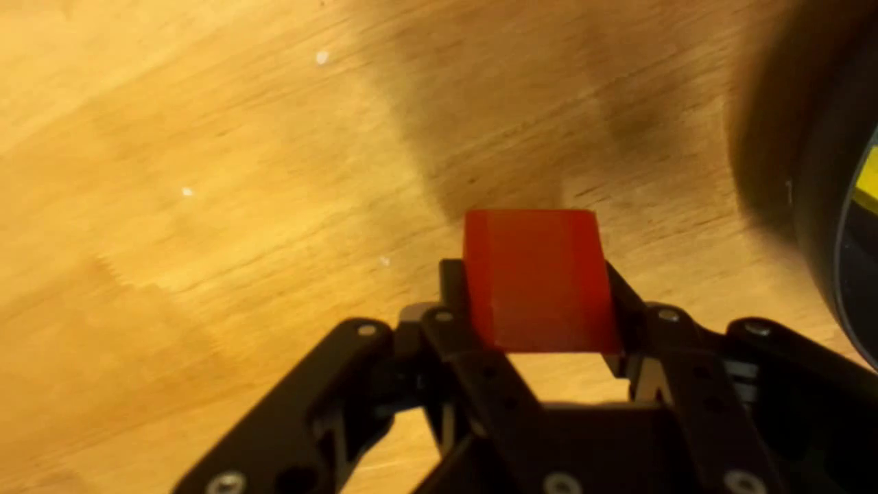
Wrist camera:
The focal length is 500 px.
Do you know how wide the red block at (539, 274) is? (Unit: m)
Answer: roughly 0.042 meters
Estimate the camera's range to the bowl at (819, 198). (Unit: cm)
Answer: Somewhere near 14.8 centimeters.
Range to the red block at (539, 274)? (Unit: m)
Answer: Maybe 0.147 meters.
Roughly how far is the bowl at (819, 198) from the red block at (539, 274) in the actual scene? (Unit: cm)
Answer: Somewhere around 8.5 centimeters.
